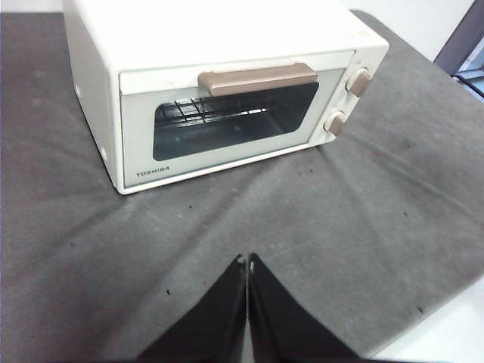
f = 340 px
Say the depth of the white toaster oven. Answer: roughly 13.3 inches
